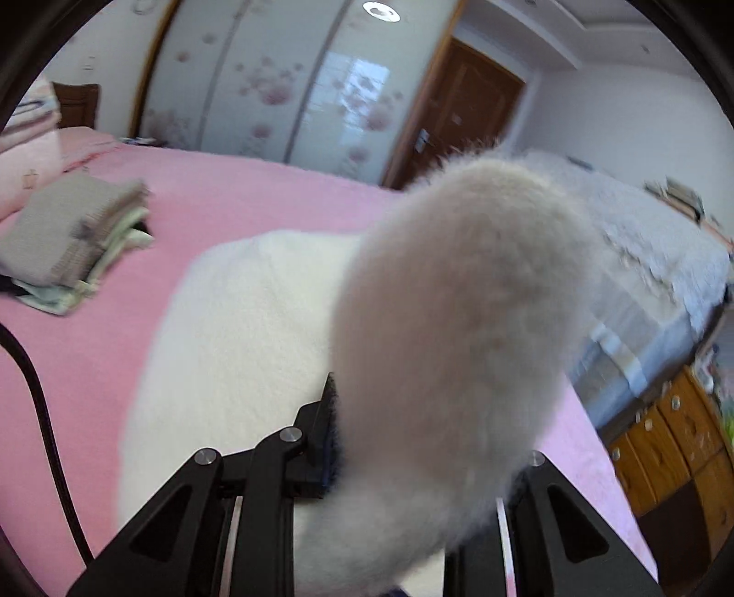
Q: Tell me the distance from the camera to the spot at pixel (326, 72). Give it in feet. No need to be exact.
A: 4 feet.
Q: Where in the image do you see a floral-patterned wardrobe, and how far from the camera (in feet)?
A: (294, 92), 5 feet
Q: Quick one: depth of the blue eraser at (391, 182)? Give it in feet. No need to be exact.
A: I don't see any blue eraser in this image.
